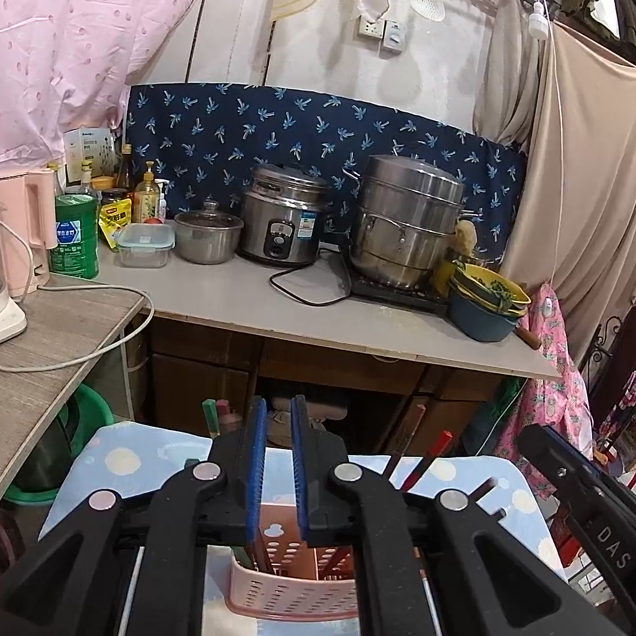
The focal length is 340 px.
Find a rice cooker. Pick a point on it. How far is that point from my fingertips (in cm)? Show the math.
Where the fingertips would meet: pixel (278, 405), depth ≈ 13.1 cm
Rice cooker: pixel (285, 202), depth ≈ 85.4 cm
Forward = object depth − fingertip depth = 85.4 − 13.1 = 72.3 cm
Right of the fingertips ≈ 1.7 cm
Down from the fingertips ≈ -32.9 cm
Straight-line distance = √(forward² + right² + down²) = √(72.3² + 1.7² + (-32.9)²) = 79.5 cm
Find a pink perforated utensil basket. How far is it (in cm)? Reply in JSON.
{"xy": [291, 596], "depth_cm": 20.0}
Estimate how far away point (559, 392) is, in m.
0.77
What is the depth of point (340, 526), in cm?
6.3
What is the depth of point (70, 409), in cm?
60.2
